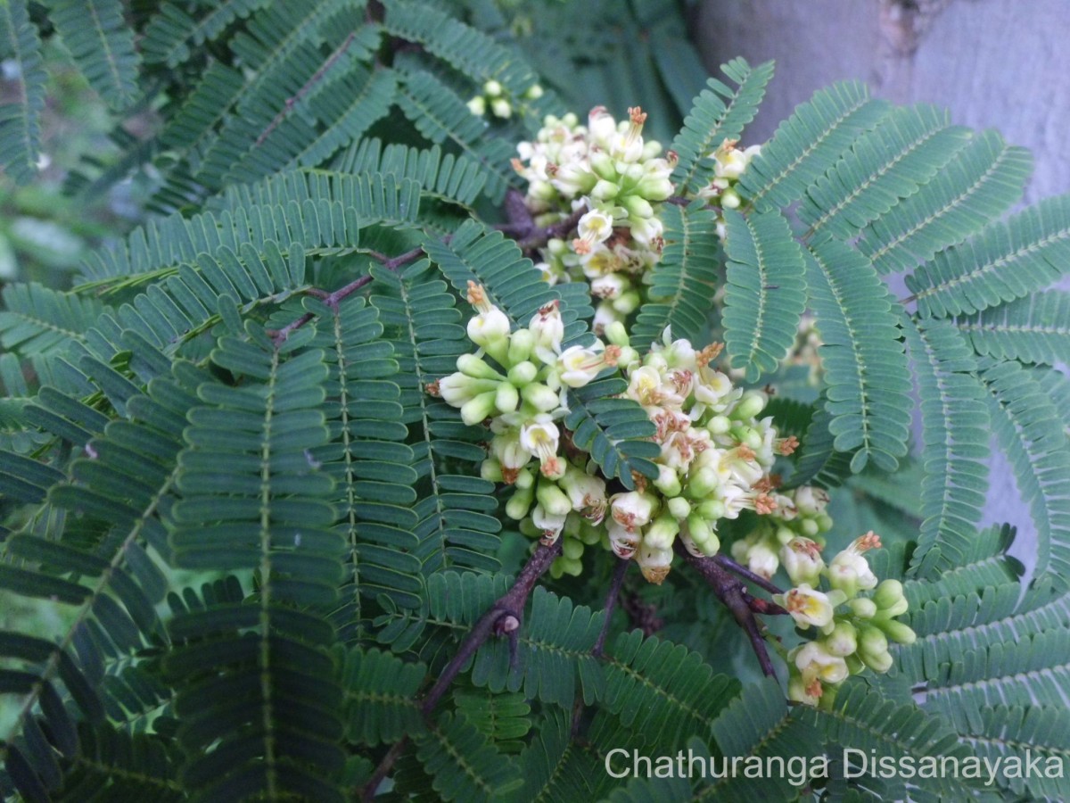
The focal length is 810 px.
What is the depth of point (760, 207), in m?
0.147
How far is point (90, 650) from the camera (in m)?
0.096
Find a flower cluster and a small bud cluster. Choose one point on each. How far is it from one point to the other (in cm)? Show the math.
Flower cluster: pixel (571, 480), depth: about 12.1 cm
Small bud cluster: pixel (604, 202), depth: about 14.4 cm
Gap across the image: about 4.8 cm
Depth gap = 14.4 - 12.1 = 2.3 cm
Total distance = sqrt(gap across the image^2 + depth gap^2) = sqrt(4.8^2 + 2.3^2) = 5.3 cm
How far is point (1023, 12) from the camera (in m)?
0.183
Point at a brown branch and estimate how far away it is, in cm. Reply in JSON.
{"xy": [344, 290], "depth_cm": 12.8}
